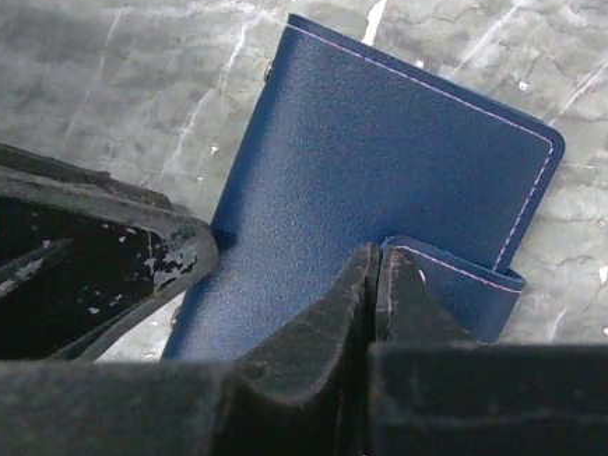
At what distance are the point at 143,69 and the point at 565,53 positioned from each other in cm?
11.5

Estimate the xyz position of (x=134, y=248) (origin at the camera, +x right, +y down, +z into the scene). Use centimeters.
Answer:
(-3.5, 0.4, 13.6)

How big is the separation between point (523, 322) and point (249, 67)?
10.5 centimetres

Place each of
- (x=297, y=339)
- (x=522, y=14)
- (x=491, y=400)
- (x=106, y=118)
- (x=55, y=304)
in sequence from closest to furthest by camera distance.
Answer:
(x=491, y=400), (x=297, y=339), (x=55, y=304), (x=522, y=14), (x=106, y=118)

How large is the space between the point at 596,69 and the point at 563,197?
0.119 ft

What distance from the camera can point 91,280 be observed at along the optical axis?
0.435 ft

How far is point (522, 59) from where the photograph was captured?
0.153 metres

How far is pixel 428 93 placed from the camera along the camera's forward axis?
156 millimetres

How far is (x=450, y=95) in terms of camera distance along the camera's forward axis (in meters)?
0.155

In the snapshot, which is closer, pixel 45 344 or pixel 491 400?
pixel 491 400

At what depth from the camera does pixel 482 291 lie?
165 mm

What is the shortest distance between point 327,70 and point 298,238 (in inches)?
1.82

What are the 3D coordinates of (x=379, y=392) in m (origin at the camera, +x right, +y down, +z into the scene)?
(0.004, 0.009, 0.033)

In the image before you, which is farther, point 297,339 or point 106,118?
point 106,118

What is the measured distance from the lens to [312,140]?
0.539 ft

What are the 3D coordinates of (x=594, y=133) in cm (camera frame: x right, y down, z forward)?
(7.9, -2.6, 15.4)

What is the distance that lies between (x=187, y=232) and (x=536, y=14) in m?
0.104

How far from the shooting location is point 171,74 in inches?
6.73

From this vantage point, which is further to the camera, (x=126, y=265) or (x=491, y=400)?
(x=126, y=265)

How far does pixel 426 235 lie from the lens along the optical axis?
165 mm

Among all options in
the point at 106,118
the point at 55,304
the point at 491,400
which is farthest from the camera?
the point at 106,118

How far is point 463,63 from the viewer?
15.6 centimetres

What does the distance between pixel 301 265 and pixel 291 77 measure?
51 mm
